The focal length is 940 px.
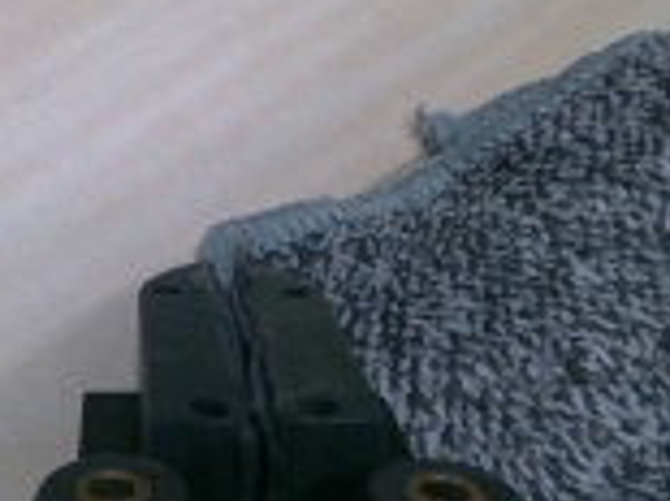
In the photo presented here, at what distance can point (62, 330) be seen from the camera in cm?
13.4

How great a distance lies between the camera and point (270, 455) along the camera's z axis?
0.276ft

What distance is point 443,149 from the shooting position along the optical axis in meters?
0.168

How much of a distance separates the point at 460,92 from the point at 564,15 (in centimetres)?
3.1

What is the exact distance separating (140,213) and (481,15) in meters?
0.079

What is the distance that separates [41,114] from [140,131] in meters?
0.017

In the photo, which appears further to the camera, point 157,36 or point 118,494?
point 157,36

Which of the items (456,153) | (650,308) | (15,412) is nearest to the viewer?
(15,412)

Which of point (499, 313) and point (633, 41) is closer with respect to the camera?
point (499, 313)

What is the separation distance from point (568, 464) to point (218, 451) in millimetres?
61

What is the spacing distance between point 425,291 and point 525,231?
2.3 centimetres

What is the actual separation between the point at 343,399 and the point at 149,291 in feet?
0.112

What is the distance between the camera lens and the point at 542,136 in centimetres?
17.0

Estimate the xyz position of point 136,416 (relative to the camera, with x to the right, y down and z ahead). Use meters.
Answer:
(-0.019, 0.016, 0.089)

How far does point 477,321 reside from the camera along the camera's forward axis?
0.141 m

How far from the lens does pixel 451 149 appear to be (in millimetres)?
168

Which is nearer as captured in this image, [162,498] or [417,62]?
[162,498]

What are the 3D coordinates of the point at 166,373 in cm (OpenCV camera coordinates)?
(-1.6, 1.2, 8.8)

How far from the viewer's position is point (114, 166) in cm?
15.0

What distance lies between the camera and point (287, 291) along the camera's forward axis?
0.369 ft

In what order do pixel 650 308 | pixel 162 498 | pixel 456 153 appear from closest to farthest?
pixel 162 498 < pixel 650 308 < pixel 456 153

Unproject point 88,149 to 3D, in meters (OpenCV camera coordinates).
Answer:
(-0.040, -0.017, 0.150)

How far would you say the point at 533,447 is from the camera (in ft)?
0.423
